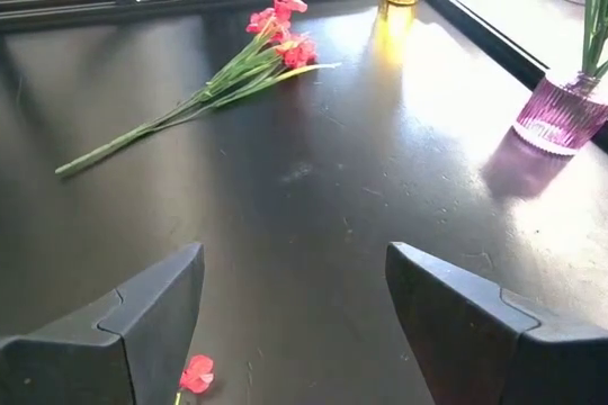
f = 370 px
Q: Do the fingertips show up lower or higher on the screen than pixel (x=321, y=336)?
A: In the image, the fingertips appear higher than pixel (x=321, y=336).
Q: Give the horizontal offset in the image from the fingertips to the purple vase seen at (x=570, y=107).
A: In the left-right direction, the purple vase seen at (x=570, y=107) is displaced from the claw by 0.280 m right.
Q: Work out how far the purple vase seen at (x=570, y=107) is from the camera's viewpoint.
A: The purple vase seen at (x=570, y=107) is at a depth of 0.349 m.
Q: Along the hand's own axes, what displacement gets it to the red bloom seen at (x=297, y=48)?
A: The TCP reaches the red bloom seen at (x=297, y=48) after a tool-frame translation of 0.027 m right, 0.073 m up and 0.420 m forward.
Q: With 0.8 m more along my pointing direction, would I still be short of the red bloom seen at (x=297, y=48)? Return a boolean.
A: false
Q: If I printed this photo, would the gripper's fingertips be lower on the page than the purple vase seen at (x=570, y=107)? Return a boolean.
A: True.
